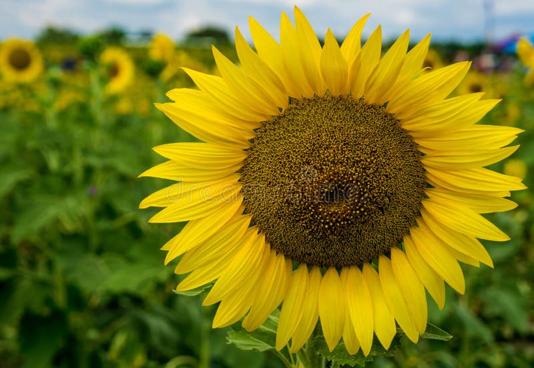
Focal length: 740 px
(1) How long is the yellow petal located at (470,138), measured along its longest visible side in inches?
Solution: 2.1 inches
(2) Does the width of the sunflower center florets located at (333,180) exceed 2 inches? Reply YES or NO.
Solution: YES
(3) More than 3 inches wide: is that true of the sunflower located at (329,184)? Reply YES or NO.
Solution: YES
